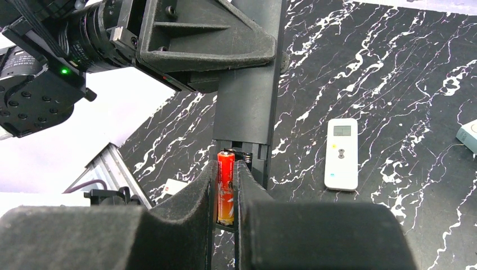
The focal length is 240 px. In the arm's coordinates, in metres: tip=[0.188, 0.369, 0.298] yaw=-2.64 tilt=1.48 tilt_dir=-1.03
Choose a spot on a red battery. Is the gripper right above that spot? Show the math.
Red battery: pixel (225, 157)
Going straight down, the gripper lands at: (307, 247)
Gap right in the image ~ 0.005 m (measured in the arm's xy plane; from this camera angle, the point appears left of the landing spot)
Gap up in the image ~ -0.002 m
Image right, in the arm's axes = (cos(yaw), sin(yaw)) = (cos(-2.64), sin(-2.64)) = (-0.877, -0.481)
Image up, in the arm's axes = (-sin(yaw), cos(yaw)) = (0.481, -0.877)
Move = gap right * image right + gap up * image up = 0.005 * (-0.877, -0.481) + (-0.002) * (0.481, -0.877) = (-0.005, -0.001) m
Goal = tip + move = (0.188, 0.369) + (-0.005, -0.001) = (0.183, 0.368) m
Length of the move = sqrt((-0.005)**2 + (-0.001)**2) = 0.005 m
Lined up (within 0.02 m)? 0.005 < 0.02, so yes
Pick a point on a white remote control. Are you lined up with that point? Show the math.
White remote control: pixel (342, 143)
Going straight down, the gripper lands at: (307, 247)
Gap right in the image ~ 0.088 m
Gap up in the image ~ 0.152 m
Image right, in the arm's axes = (cos(yaw), sin(yaw)) = (cos(-2.64), sin(-2.64)) = (-0.877, -0.481)
Image up, in the arm's axes = (-sin(yaw), cos(yaw)) = (0.481, -0.877)
Move = gap right * image right + gap up * image up = 0.088 * (-0.877, -0.481) + 0.152 * (0.481, -0.877) = (-0.004, -0.176) m
Goal = tip + move = (0.188, 0.369) + (-0.004, -0.176) = (0.184, 0.193) m
Length of the move = sqrt((-0.004)**2 + (-0.176)**2) = 0.176 m
Lined up (within 0.02 m)? 0.176 >= 0.02, so no
